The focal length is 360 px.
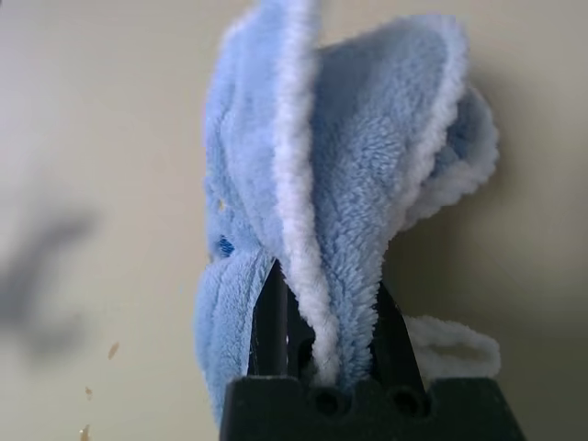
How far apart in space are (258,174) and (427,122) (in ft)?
0.138

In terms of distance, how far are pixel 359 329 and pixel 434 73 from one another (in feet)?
0.204

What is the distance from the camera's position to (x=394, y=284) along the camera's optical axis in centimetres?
14.6

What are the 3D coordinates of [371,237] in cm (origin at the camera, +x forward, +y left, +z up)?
(8.0, -1.8, -0.4)

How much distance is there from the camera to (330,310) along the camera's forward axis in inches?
3.02

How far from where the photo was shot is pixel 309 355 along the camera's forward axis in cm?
7.8

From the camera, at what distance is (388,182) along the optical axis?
3.27 inches

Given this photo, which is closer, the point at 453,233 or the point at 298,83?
the point at 298,83

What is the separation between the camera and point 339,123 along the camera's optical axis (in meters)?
0.085

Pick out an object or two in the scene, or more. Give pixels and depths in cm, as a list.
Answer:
- rag (313,194): 8.2 cm

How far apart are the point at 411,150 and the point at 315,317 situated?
44mm

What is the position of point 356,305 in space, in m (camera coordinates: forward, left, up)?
(0.077, -0.014, -0.018)

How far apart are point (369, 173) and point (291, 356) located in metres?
0.043

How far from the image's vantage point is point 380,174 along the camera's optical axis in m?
0.083

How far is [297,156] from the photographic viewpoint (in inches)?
3.15

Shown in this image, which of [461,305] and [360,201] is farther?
[461,305]

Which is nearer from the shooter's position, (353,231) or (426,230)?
(353,231)

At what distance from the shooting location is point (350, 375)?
0.075 m
